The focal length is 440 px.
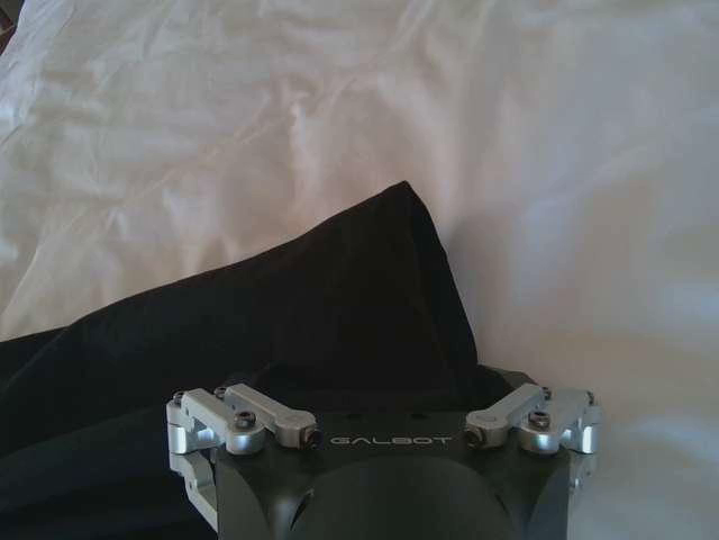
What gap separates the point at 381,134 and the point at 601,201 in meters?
0.148

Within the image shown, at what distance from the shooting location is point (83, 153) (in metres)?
0.492

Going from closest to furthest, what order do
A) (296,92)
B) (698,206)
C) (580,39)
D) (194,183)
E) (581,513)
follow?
(581,513) → (698,206) → (580,39) → (194,183) → (296,92)

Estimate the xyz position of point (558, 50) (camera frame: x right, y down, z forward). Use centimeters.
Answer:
(12.0, -13.1, 25.6)

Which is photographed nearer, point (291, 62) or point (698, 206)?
point (698, 206)

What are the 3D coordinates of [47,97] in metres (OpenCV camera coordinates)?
(-0.447, -0.258, 0.636)

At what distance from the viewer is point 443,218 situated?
0.799 ft

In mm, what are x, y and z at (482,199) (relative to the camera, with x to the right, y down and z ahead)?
(69, -40, 237)

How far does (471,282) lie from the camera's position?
21.8cm

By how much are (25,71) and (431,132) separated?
2.799ft

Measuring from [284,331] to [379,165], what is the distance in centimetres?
12.4

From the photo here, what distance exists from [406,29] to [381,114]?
0.116 meters

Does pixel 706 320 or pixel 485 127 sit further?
pixel 485 127

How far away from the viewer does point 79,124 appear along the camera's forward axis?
0.536 m

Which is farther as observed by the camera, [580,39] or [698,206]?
[580,39]

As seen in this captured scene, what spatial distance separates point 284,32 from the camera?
1.501 feet

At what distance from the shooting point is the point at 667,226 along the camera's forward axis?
0.186 metres

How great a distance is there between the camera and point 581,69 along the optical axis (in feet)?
0.796

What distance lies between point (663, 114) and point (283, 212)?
0.223 m

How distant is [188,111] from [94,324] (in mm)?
255

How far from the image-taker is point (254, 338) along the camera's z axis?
24.5 centimetres

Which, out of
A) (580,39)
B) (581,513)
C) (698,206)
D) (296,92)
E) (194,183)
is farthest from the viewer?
(296,92)

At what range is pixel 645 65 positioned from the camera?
22.5cm
